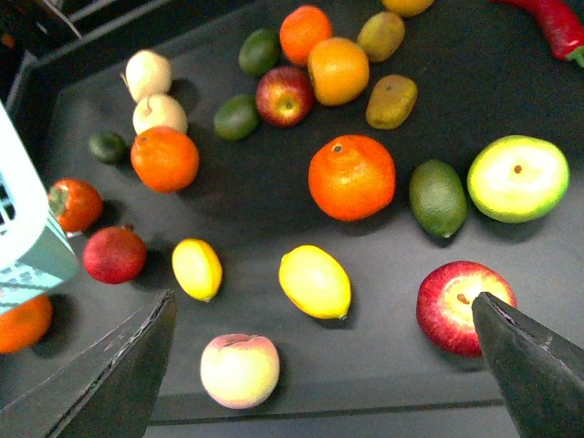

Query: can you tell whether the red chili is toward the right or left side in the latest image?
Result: right
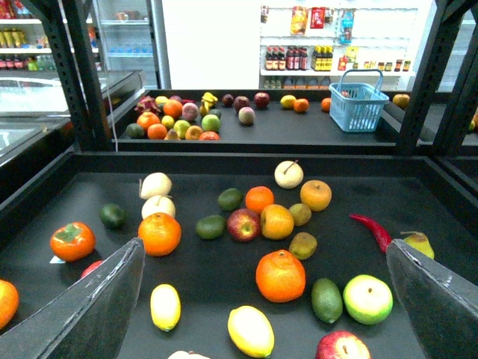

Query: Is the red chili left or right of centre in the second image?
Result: right
